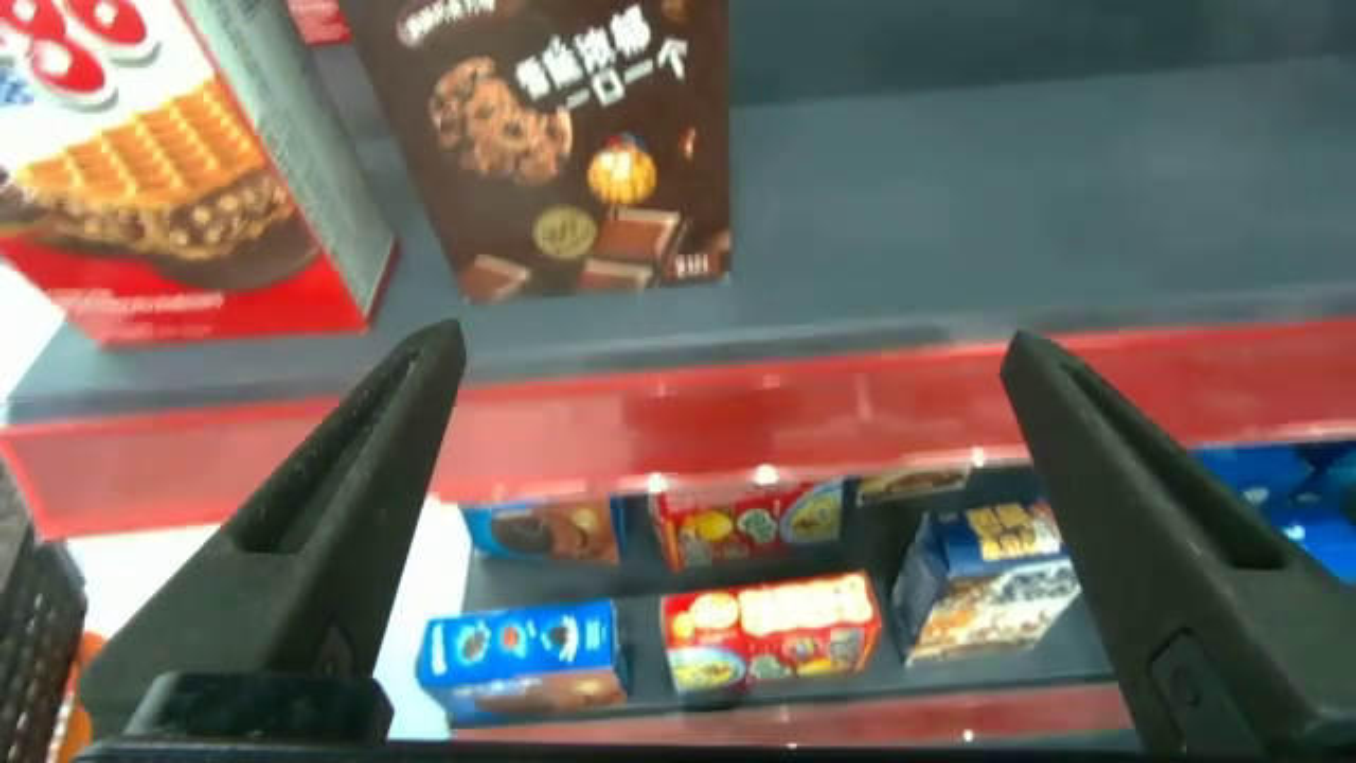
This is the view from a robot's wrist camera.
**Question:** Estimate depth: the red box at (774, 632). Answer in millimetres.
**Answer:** The depth is 437 mm.

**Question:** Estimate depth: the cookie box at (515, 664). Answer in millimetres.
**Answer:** The depth is 429 mm.

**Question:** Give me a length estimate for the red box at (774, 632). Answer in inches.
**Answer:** It comes to about 5.4 in.

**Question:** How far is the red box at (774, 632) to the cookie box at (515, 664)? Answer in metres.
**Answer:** ~0.163 m

